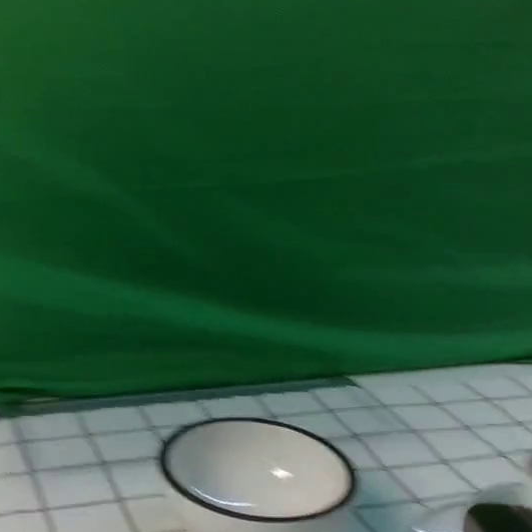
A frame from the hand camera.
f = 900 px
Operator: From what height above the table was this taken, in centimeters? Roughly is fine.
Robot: The camera is at 31 cm.
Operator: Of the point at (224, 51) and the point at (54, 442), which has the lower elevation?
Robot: It's the point at (54, 442).
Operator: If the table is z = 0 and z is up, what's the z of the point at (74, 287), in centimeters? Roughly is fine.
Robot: It's 9 cm up.
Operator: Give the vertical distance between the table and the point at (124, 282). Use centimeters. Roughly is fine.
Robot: It's 9 cm up.
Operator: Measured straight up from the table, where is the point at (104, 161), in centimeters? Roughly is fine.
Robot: Its height is 18 cm.
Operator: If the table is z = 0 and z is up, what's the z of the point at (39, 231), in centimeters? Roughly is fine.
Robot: Its height is 13 cm.
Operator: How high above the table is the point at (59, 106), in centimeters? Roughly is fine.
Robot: It's 21 cm up.
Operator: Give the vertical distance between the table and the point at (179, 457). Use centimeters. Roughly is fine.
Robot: Its height is 5 cm.
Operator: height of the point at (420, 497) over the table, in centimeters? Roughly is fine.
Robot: It's 0 cm up.
